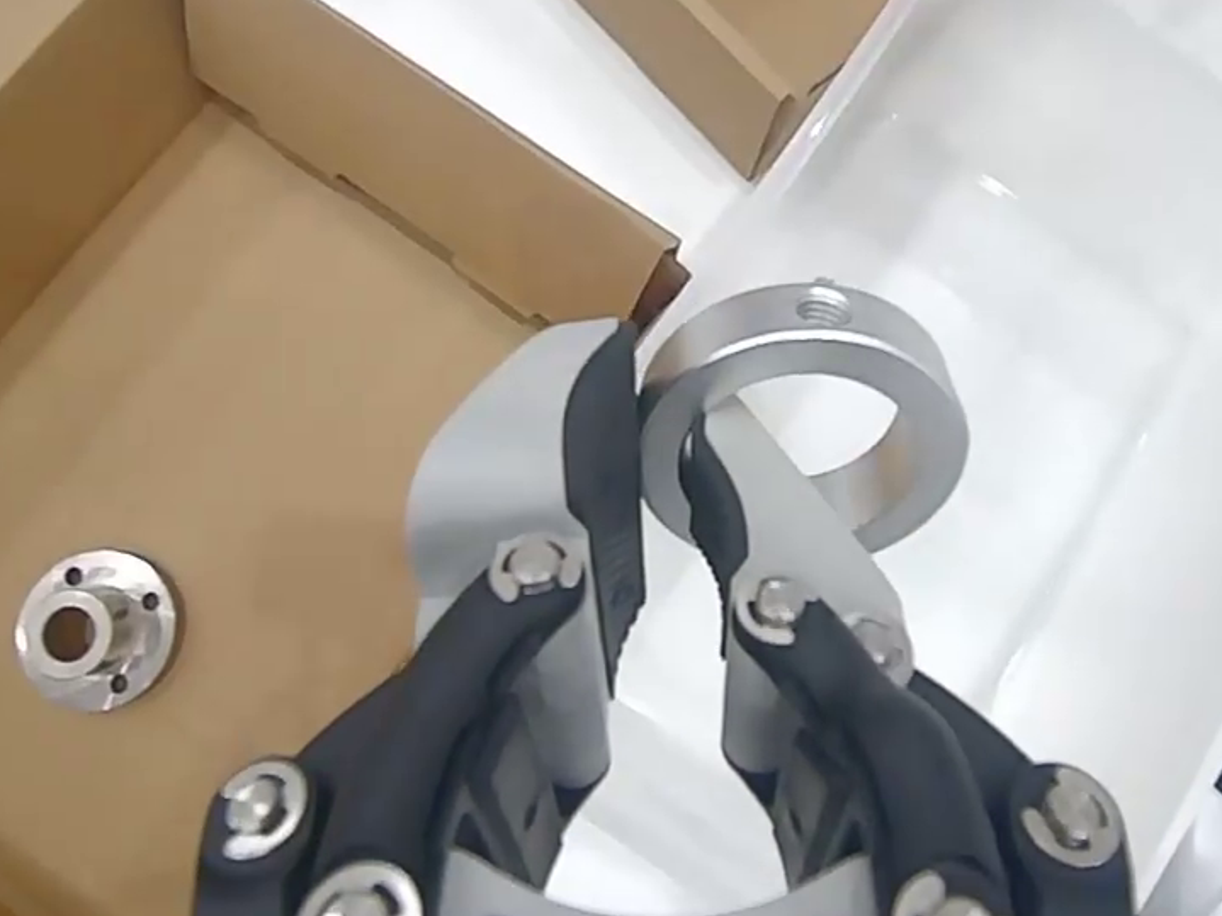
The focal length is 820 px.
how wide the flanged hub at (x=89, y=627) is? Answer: About 54 millimeters.
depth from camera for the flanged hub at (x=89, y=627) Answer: About 294 millimeters.
